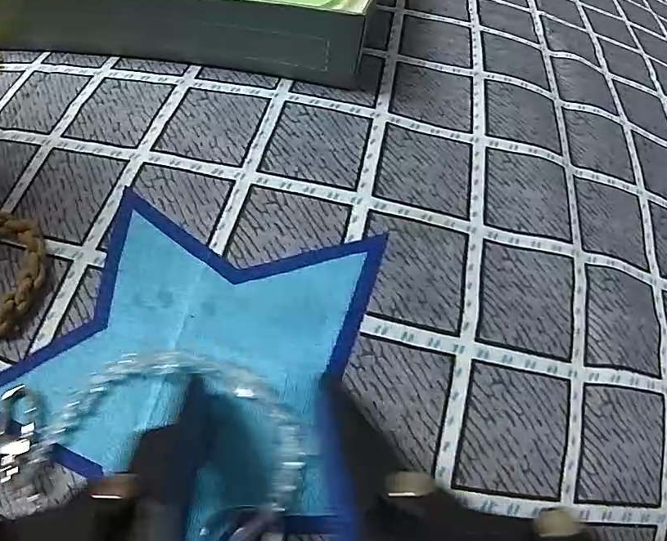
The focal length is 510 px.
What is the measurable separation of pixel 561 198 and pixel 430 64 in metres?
0.08

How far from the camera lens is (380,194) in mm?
166

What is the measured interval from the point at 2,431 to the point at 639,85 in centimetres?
32.5

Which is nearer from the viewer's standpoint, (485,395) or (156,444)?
(156,444)

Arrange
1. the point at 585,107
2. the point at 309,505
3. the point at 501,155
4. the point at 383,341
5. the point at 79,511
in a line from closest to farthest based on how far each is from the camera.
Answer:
the point at 79,511 < the point at 309,505 < the point at 383,341 < the point at 501,155 < the point at 585,107

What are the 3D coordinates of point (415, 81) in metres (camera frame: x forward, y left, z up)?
(0.201, -0.036, 0.079)

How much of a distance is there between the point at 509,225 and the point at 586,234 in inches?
1.31

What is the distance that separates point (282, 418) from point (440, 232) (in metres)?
0.08

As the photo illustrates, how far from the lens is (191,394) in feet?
0.38

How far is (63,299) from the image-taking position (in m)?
0.13

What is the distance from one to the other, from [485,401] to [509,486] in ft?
0.08

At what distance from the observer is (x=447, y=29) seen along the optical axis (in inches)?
8.84

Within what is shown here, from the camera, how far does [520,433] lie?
0.13m

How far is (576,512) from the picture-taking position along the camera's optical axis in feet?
0.39

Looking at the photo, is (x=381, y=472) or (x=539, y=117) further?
(x=539, y=117)

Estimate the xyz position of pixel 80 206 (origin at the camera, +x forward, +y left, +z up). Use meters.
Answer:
(0.151, 0.083, 0.022)

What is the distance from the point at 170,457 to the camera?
8.2 cm

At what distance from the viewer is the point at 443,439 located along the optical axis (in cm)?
12.8

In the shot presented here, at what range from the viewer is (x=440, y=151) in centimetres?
18.0

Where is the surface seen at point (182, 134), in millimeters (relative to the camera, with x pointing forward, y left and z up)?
(171, 53, 49)

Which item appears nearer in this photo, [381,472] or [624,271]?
[381,472]

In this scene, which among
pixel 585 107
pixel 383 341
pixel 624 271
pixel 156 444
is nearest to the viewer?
pixel 156 444

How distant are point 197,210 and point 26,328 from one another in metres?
0.07
